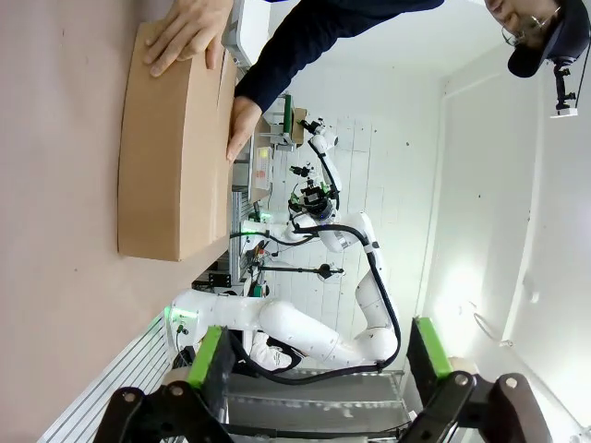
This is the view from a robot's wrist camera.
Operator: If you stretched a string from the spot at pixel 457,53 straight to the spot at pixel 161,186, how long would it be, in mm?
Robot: It's about 3178 mm.
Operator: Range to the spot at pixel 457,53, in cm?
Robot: Maybe 260.6 cm.
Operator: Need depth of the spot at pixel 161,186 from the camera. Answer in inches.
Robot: That's 16.7 in.
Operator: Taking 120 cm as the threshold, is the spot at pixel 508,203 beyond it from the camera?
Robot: Yep
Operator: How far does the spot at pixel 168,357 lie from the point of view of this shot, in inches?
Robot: 37.1 in from the camera.
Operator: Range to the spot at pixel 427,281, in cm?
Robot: 372.7 cm, roughly.
